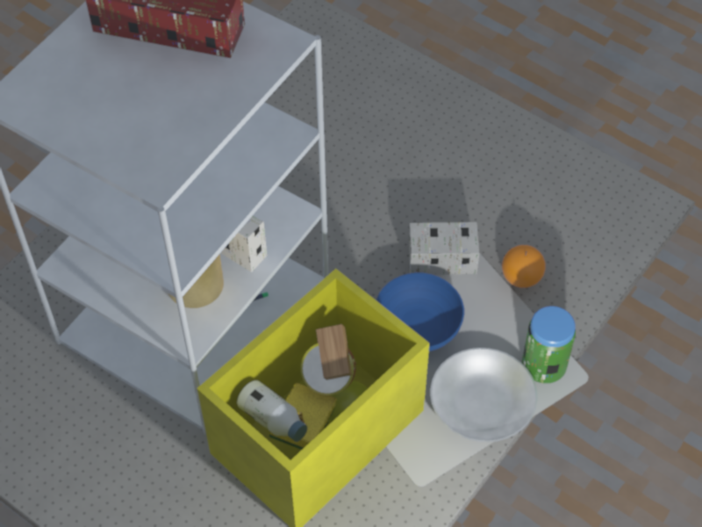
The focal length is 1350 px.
1. From where the camera sits, does the bottle at x=271, y=411 lie nearer than the bowl at x=425, y=306? Return a boolean.
True
2. Estimate the distance from the camera to the jar at x=548, y=344. Reply in plain English.
The jar at x=548, y=344 sits about 7.2 feet away.
3. I'd like the distance from the camera to the point at x=287, y=491. Reply in plain English.
Looks like 6.7 feet.
4. Estimate the camera's range to the point at x=662, y=347. Reply in plain English.
Approximately 10.8 feet.
5. How far back is the point at x=379, y=9 relative to the point at x=223, y=271, as seen by the camera? Reply in plain English.
The gap is 5.8 feet.
6. Judging from the image, how far is the jar at x=548, y=344 from the bottle at x=271, y=411? Reply in plain English.
It comes to 1.5 feet.
7. I'd like the distance from the camera to the point at x=616, y=111. Reply in plain English.
12.2 feet.
8. Estimate depth: the point at x=513, y=371. Reply in plain English.
7.5 feet.
